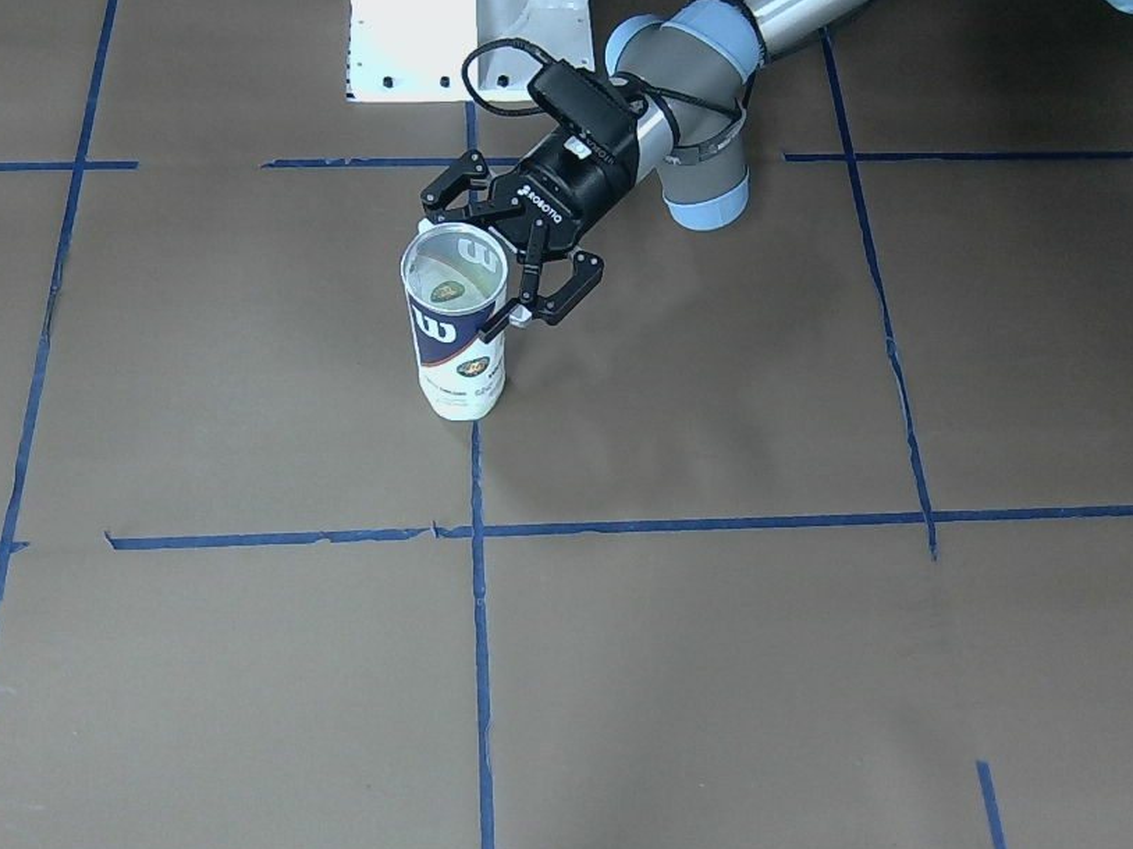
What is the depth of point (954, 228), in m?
0.98
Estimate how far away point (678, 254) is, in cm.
96.0
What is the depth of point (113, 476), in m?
0.84
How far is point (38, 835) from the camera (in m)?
0.72
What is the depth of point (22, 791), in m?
0.73
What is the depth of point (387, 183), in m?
0.98
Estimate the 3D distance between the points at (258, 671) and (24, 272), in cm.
45.7
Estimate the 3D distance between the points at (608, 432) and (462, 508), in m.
0.15
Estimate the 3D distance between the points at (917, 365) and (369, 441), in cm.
52.3
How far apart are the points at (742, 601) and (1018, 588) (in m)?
0.24
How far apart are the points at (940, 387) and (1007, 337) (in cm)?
8.9
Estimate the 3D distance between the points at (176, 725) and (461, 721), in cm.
22.4
